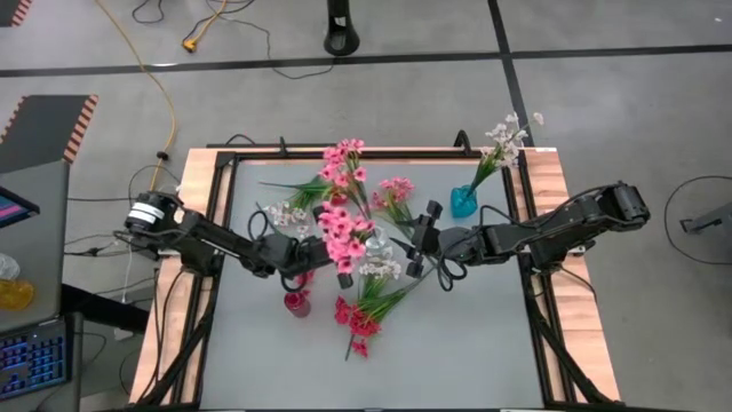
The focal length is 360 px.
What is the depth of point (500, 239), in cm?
75.6
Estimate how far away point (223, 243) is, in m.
0.73
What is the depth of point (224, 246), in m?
0.73
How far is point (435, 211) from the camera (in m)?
0.84
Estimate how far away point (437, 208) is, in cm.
83.9
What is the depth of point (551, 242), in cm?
87.8
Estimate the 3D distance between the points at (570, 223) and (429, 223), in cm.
29.1
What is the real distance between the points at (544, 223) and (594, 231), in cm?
13.3
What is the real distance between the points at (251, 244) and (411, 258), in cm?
35.8
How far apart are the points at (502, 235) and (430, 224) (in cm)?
16.5
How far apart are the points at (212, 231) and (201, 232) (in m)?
0.02
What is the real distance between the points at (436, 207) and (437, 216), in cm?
2.4
